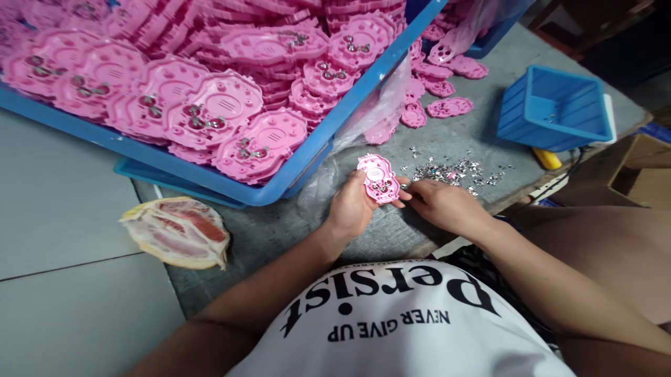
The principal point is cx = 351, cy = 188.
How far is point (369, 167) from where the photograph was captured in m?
0.248

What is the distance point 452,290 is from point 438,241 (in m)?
0.122

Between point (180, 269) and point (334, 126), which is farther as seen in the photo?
point (180, 269)

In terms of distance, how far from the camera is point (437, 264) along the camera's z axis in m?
0.200

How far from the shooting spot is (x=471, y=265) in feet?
1.108

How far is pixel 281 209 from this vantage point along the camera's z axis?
289 mm

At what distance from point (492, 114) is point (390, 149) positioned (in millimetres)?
246

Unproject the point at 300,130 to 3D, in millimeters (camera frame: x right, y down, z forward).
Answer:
(-49, -74, 160)

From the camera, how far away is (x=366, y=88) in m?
0.173

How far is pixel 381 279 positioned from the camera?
0.181m

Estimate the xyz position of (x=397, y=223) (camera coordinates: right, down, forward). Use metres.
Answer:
(0.080, 0.080, 0.285)

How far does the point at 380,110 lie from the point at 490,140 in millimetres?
241

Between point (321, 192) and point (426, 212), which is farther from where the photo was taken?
point (321, 192)

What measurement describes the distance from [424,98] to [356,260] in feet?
1.451

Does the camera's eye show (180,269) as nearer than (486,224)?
No

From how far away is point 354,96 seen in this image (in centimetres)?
17.0

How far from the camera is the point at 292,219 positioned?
11.23 inches

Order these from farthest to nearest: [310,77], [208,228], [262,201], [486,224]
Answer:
1. [208,228]
2. [486,224]
3. [310,77]
4. [262,201]

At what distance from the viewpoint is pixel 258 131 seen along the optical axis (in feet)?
0.516

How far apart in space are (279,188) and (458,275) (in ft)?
0.733

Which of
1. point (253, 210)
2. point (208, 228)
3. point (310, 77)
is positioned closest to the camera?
point (310, 77)

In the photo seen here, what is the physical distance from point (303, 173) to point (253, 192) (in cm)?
8.8

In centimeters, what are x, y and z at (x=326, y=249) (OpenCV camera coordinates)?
(-3.1, 10.5, 21.3)
